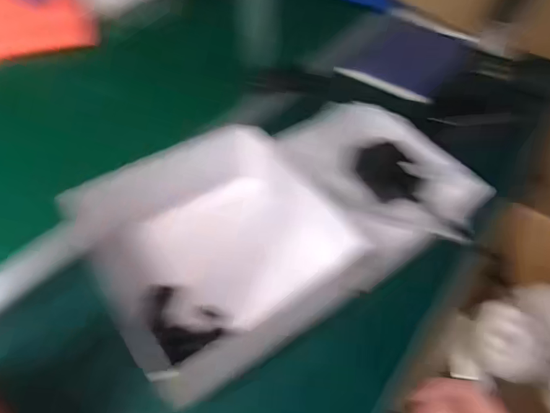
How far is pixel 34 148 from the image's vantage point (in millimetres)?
933

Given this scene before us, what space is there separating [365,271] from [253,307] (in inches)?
4.80

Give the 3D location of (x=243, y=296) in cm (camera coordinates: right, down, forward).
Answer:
(-3.3, 9.3, 42.5)

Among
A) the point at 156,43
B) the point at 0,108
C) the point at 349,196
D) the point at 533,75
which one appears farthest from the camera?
the point at 156,43

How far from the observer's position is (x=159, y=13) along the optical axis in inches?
39.79

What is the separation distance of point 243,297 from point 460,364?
1.297 ft

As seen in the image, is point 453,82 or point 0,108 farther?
point 0,108

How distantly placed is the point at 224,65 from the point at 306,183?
799 millimetres

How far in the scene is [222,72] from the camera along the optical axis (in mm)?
1143

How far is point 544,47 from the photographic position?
78.1 centimetres

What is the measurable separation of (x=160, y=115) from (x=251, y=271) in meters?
0.811

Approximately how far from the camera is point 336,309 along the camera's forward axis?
42.8 centimetres

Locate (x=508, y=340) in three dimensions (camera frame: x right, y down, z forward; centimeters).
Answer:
(40.5, 23.1, 70.3)

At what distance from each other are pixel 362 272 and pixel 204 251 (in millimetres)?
172

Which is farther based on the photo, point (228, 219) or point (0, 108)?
point (0, 108)

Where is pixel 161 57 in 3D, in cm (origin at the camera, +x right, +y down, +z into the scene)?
(-29.8, -38.9, 106.7)

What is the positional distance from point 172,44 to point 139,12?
0.408 ft

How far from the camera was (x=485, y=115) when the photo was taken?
581 mm

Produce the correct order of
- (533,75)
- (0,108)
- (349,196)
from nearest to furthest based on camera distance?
(349,196) → (533,75) → (0,108)

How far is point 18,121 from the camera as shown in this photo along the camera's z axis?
34.61 inches

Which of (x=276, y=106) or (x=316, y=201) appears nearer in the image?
(x=316, y=201)

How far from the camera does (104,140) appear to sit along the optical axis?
1.058 m

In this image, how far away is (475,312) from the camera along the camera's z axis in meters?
0.745
